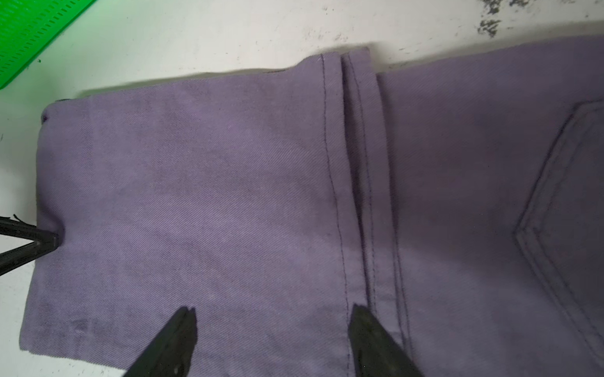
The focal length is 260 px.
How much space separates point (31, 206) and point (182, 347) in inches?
13.50

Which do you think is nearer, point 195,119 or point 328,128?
point 328,128

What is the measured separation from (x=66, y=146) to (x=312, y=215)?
0.244 meters

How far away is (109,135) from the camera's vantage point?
21.8 centimetres

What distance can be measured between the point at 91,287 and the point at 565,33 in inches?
15.34

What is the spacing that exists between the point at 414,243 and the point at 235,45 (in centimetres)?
21.0

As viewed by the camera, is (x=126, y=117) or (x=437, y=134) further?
(x=126, y=117)

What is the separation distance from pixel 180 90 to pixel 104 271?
0.526 feet

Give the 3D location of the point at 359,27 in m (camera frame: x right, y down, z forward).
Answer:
(0.044, -0.119, 0.205)

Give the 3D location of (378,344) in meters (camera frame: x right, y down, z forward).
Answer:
(0.021, 0.040, 0.080)

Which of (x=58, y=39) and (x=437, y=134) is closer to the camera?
(x=437, y=134)

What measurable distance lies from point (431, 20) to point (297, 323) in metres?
0.220

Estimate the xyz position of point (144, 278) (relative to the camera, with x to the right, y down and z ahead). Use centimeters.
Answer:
(-12.7, 6.8, 20.5)

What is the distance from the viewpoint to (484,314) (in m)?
0.166

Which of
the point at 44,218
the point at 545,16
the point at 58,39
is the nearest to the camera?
the point at 545,16

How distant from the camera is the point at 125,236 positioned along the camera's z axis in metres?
0.211

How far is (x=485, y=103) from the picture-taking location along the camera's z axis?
156mm

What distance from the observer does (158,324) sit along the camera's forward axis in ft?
0.655

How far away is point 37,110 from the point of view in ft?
0.959

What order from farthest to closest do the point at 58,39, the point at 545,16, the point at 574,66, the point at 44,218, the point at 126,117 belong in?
the point at 58,39, the point at 44,218, the point at 126,117, the point at 545,16, the point at 574,66

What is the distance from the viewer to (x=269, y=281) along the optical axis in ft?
0.604

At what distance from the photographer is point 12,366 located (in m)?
0.262

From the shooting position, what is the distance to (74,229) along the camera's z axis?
0.744 feet
